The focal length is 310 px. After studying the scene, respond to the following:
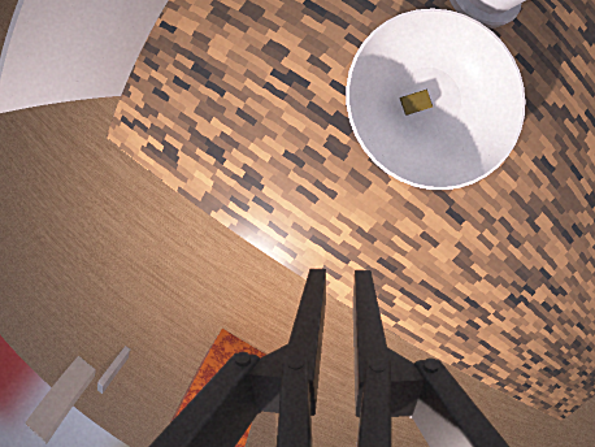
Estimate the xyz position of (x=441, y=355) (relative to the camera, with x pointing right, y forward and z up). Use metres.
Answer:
(0.233, 0.442, -0.221)

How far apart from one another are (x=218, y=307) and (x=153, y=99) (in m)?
1.296

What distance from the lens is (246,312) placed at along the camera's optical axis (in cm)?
148.8

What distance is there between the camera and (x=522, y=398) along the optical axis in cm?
45.7

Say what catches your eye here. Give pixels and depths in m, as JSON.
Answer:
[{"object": "block", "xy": [416, 102], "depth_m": 0.301}, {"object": "bowl", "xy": [456, 91], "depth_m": 0.297}]

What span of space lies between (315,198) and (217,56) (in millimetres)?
219

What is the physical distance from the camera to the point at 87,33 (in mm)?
370

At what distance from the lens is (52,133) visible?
134.5 cm

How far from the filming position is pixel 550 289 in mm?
361

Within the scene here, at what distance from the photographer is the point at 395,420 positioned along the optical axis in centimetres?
165.1

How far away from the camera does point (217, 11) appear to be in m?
0.317

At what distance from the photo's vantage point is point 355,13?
0.958 feet

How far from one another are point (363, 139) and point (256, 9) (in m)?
0.210

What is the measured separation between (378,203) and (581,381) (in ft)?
2.140

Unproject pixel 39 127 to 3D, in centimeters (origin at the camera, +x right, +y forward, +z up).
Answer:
(-155.9, 135.4, 56.3)
